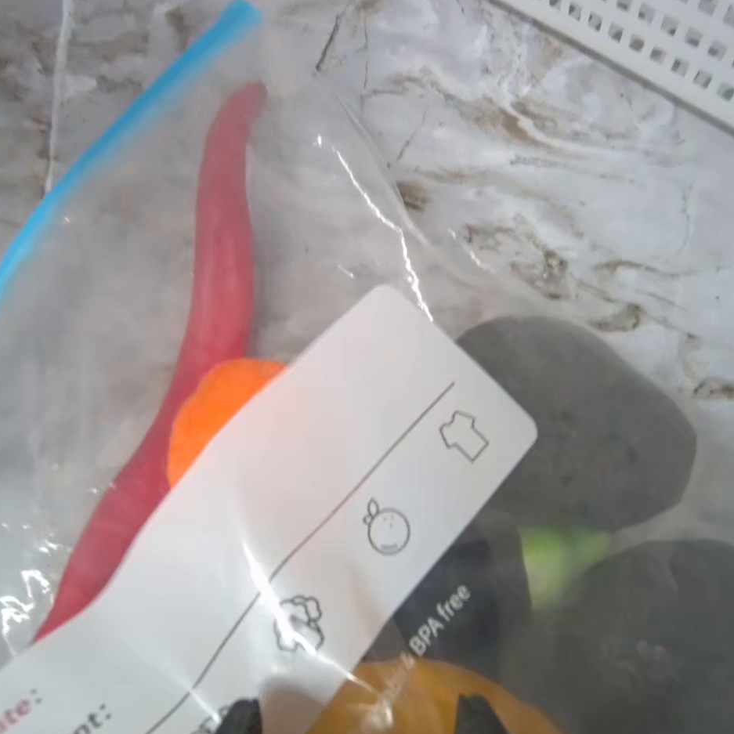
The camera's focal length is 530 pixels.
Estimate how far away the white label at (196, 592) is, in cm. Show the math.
Actual size ≈ 4.7 cm
Opposite edges: (136, 535), (308, 699)
Apparent size = √((308 − 136)² + (699 − 535)²) = 238 px
Distance from the camera = focal length × actual size ÷ apparent size = 530 × 4.7 ÷ 238 = 10.5 cm
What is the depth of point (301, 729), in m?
0.091
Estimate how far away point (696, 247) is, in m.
0.215
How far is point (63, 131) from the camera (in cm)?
25.4
